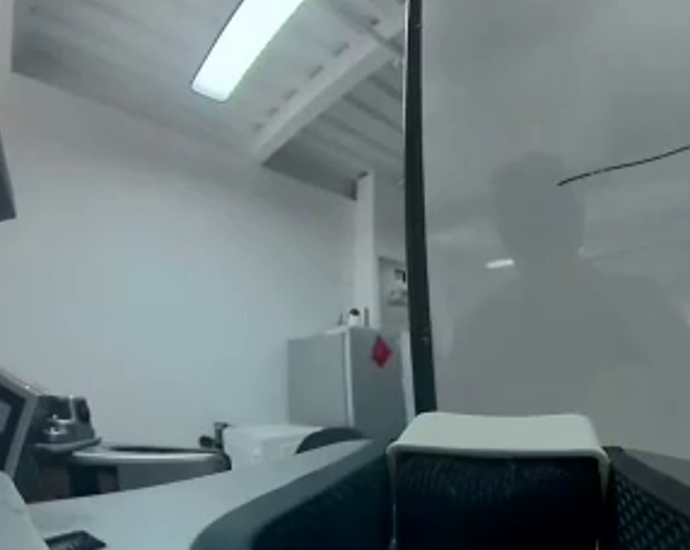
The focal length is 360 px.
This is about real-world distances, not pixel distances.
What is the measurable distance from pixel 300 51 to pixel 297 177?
114.1cm

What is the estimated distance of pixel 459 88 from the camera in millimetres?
310

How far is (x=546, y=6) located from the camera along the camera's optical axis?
25.2cm

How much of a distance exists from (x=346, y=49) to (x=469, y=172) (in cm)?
216.0

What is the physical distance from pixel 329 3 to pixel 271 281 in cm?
181.6

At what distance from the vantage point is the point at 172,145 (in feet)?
8.490

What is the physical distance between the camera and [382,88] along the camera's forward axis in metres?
2.325

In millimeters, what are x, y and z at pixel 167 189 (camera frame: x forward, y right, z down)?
(2523, -1198, -540)

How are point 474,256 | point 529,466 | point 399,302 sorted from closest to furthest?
point 529,466 → point 474,256 → point 399,302

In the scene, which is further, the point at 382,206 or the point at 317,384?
the point at 382,206

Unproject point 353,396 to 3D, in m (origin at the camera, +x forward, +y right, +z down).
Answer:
(2.159, 0.025, 0.706)

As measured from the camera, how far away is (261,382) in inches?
101.85

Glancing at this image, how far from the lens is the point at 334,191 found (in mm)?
3264

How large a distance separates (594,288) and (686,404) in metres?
0.091

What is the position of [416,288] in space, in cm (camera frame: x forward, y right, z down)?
(29.9, 5.7, 1.1)

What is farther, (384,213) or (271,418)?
(384,213)

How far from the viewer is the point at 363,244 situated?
10.386 feet

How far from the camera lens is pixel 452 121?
0.307m

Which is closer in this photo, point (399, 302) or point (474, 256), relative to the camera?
point (474, 256)

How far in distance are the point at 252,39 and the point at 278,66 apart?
783 mm

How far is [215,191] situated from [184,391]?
4.335ft

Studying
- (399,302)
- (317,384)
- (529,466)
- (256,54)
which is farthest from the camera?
(399,302)

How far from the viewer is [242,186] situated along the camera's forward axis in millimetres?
2826
